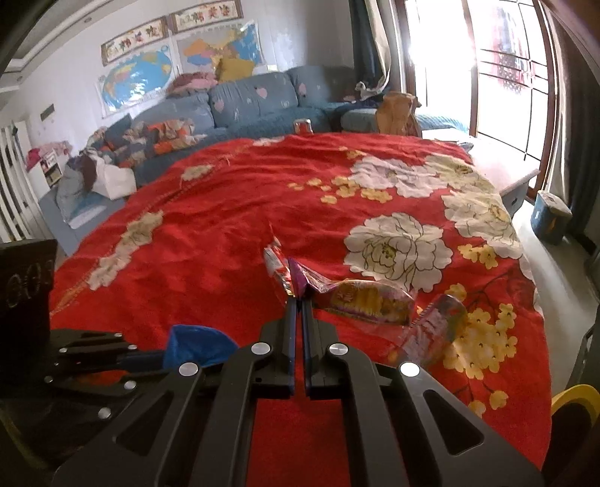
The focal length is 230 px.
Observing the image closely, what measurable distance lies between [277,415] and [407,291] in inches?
5.69

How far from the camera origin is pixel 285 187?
0.341 metres

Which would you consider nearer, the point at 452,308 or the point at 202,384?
the point at 202,384

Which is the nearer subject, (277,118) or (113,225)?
(113,225)

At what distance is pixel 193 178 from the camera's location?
1.549 feet

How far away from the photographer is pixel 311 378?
0.068 m

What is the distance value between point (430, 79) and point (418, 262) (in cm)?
260.1

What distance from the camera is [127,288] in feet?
0.760

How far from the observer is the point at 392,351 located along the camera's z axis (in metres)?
0.137

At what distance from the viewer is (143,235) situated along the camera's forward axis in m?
0.335

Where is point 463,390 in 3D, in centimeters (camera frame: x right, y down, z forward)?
(11.1, 9.6, 10.1)

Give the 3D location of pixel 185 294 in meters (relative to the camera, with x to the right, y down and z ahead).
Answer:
(-0.115, 0.048, 0.210)

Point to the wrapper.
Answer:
(360, 302)

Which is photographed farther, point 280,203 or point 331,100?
point 331,100

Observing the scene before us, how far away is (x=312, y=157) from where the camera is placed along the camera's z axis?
0.453 m

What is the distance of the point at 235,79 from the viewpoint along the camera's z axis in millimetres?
2044

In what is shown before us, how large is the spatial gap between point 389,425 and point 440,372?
0.362 feet

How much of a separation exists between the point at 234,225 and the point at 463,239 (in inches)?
10.67
